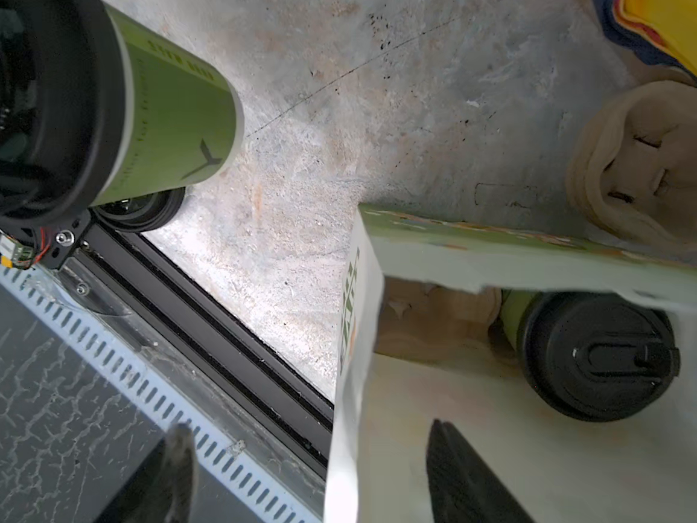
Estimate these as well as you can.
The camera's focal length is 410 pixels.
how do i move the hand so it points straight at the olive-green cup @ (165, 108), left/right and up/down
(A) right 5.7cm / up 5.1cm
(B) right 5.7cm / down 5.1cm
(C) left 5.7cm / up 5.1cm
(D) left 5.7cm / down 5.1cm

C

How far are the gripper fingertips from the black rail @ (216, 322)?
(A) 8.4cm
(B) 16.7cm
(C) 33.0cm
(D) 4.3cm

C

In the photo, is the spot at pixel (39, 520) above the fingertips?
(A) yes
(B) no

B

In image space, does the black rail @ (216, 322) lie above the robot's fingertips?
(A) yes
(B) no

A

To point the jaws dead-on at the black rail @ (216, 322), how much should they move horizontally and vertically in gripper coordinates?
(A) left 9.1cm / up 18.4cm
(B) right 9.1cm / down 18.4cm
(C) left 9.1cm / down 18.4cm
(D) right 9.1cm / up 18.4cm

C

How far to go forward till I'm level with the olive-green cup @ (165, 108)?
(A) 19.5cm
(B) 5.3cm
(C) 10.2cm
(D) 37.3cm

C

